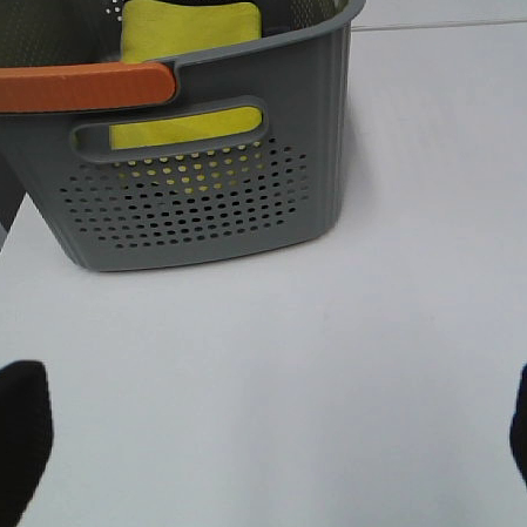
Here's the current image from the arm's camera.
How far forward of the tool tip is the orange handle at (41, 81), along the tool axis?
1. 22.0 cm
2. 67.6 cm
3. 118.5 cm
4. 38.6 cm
1

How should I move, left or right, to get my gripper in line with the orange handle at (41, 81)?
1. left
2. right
1

